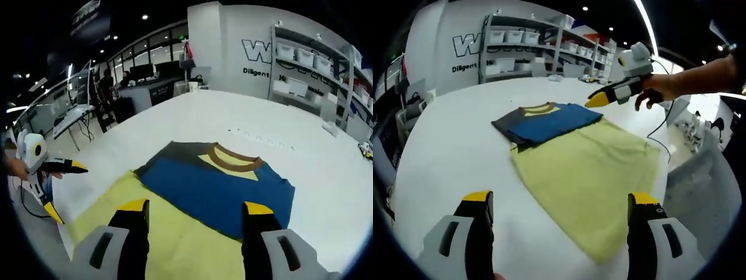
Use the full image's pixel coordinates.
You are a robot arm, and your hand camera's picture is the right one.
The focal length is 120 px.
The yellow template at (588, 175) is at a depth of 8.3 inches.
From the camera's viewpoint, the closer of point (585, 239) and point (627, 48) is point (585, 239).
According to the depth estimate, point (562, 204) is 6.3 inches from the camera.
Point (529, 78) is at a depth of 40.2 inches.
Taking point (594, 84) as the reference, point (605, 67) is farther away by 110.0 inches.
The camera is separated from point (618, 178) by 8.4 inches.
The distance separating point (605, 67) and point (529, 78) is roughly 166.8 inches.
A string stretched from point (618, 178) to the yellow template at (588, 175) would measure 2.4 inches.
